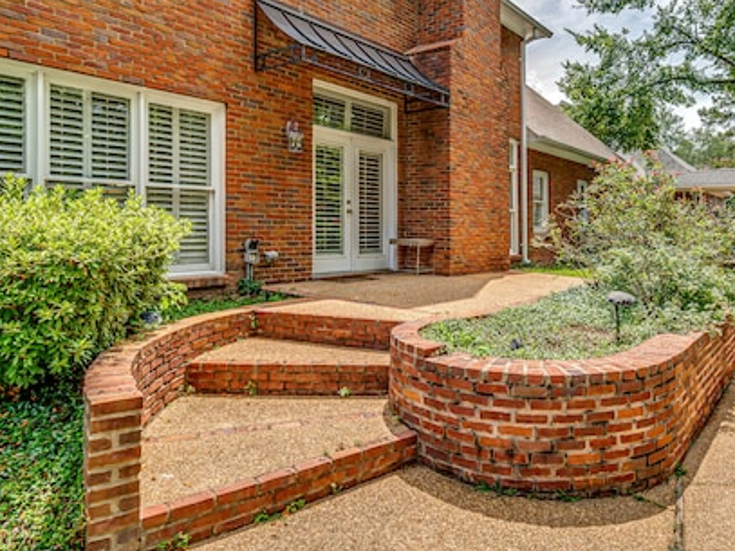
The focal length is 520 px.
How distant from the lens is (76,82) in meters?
5.85

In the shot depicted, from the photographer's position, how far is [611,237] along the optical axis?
20.0 ft

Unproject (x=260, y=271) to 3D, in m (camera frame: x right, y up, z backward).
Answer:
(-1.36, 0.06, -7.32)

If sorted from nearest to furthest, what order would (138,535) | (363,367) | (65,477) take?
(138,535) → (65,477) → (363,367)

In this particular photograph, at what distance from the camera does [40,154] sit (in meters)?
5.68

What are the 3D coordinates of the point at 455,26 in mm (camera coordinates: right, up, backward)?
(1596, 4429, -8978)

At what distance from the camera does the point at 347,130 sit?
8.62 m

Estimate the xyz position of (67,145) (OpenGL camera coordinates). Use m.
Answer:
(-3.01, 1.35, -5.91)

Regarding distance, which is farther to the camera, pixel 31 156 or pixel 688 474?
pixel 31 156

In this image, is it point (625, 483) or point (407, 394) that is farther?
point (407, 394)

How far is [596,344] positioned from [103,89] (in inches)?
221

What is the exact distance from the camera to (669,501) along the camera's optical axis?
2.70 metres

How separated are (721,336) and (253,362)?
161 inches

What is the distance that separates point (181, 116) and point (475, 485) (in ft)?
18.3

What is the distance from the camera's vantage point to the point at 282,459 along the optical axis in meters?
3.04

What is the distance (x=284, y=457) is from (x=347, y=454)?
347 mm

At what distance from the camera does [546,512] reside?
2.65 metres

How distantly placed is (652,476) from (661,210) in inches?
161

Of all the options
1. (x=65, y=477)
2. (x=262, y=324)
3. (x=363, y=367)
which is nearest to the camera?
(x=65, y=477)

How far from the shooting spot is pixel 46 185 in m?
5.79

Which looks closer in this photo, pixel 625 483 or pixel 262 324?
pixel 625 483

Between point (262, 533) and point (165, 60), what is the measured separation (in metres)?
5.46

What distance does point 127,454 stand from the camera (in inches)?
97.7
